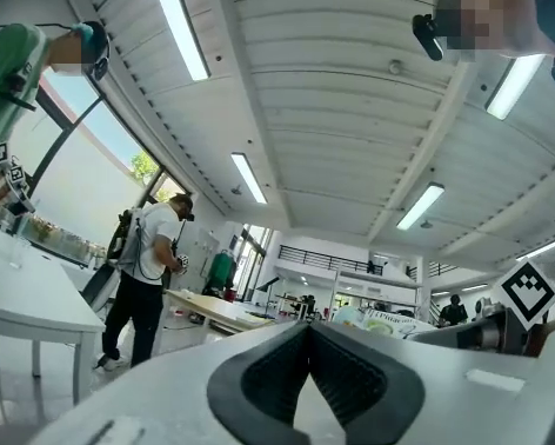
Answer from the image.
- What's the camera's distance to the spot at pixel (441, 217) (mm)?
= 2229
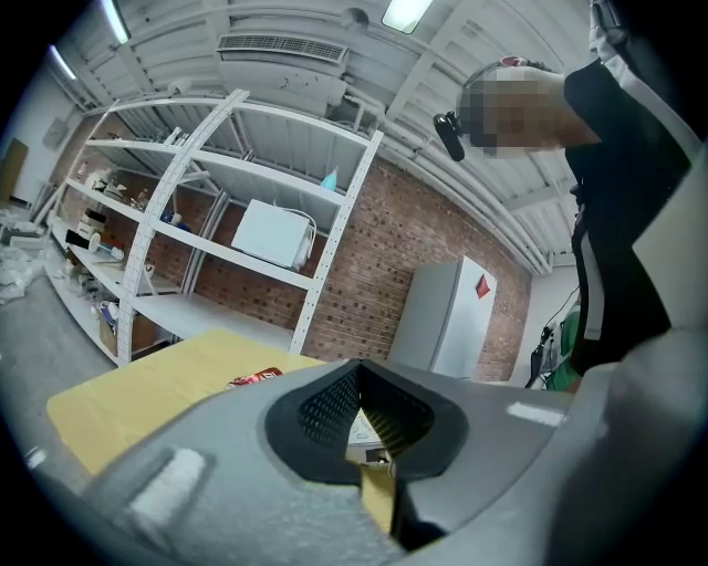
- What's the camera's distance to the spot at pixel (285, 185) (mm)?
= 685
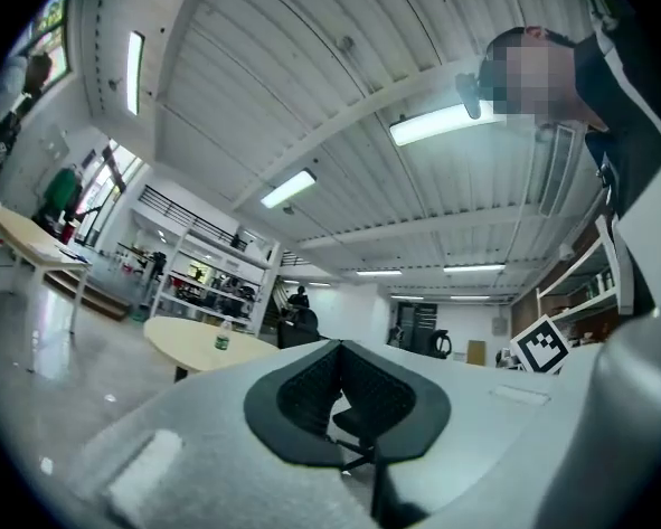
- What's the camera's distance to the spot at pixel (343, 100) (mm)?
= 1119
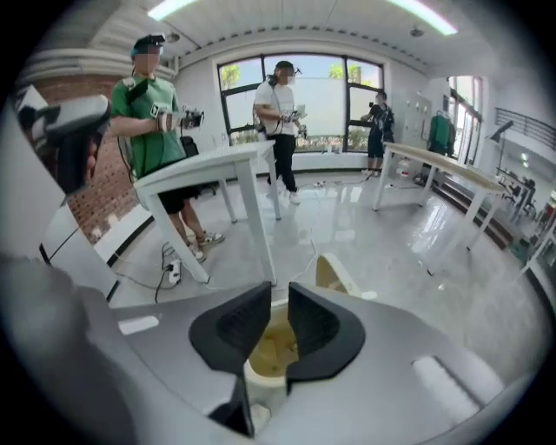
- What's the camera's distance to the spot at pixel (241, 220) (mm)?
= 1417
